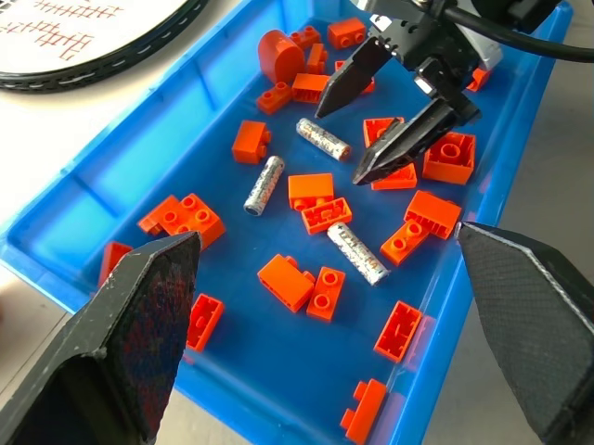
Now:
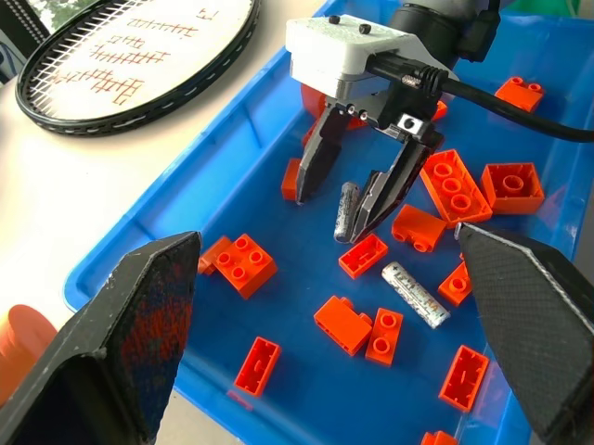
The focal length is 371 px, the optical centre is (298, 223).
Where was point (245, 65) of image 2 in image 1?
[203, 26]
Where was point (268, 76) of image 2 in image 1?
[222, 34]
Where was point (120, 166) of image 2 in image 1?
[66, 125]
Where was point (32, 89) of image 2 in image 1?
out of view
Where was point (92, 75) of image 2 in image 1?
[36, 27]
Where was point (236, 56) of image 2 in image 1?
[194, 15]
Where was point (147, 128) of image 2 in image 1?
[95, 86]
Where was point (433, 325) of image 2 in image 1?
[372, 282]
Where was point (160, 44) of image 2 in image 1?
out of view
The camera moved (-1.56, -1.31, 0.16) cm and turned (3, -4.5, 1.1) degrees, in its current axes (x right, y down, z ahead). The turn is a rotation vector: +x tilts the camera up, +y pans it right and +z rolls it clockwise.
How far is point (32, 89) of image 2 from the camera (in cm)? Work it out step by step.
Same point in image 1: out of view, so can't triangulate
Depth ≈ 43.3 cm
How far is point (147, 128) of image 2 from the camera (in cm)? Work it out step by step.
Same point in image 1: (95, 86)
Lens distortion: small
Without the rotation = (95, 86) rotated by (-3, 4.5, -1.1) degrees = (132, 116)
Shift in x = 132 - 147 = -15 px
Pixels from centre = 132 - 298 = -166 px
Depth = (focal length * move right - pixels from centre * move ahead) / shift = (371 * (-1.56) - (-166) * 0.16) / (-15) = (-578.76 - (-26.56)) / (-15) = -552.2 / (-15) = 36.8 cm
